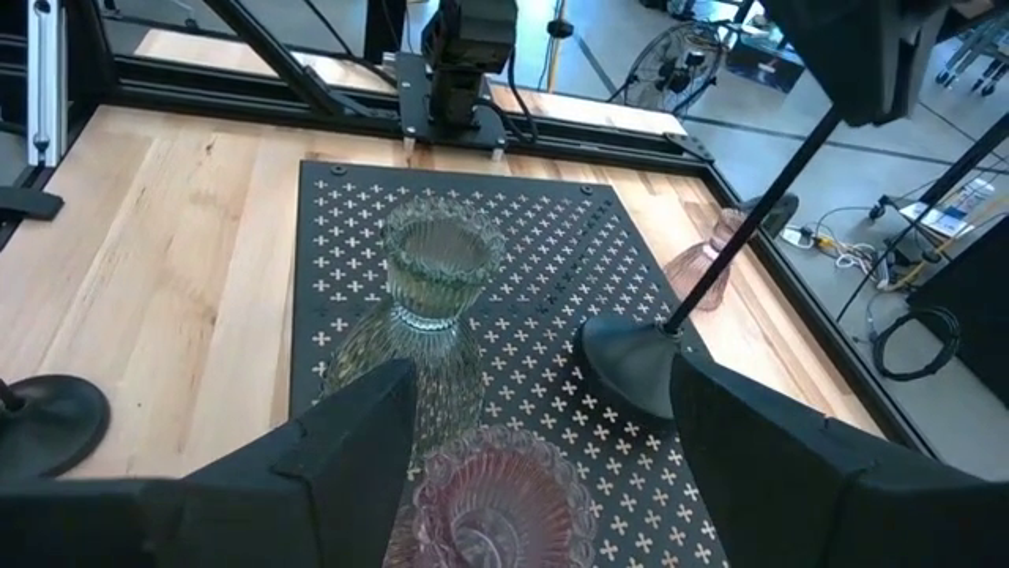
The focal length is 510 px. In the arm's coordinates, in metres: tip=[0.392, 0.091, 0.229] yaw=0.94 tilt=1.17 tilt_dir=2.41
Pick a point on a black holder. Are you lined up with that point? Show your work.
Black holder: at (54, 411)
Going straight down, the gripper lands: below the image
Error right in the image ~ -0.221 m
Error up in the image ~ 0.095 m
Image right, in the arm's axes = (cos(yaw), sin(yaw)) = (cos(0.94), sin(0.94)) = (0.590, 0.808)
Image up, in the arm's axes = (-sin(yaw), cos(yaw)) = (-0.808, 0.590)
Move = error right * image right + error up * image up = -0.221 * (0.590, 0.808) + 0.095 * (-0.808, 0.590) = (-0.207, -0.123) m
Target = tip + move = (0.392, 0.091) + (-0.207, -0.123) = (0.185, -0.032) m
Length of the move = sqrt((-0.207)**2 + (-0.123)**2) = 0.241 m
Lined up (within 0.02 m)? 0.241 >= 0.02, so no
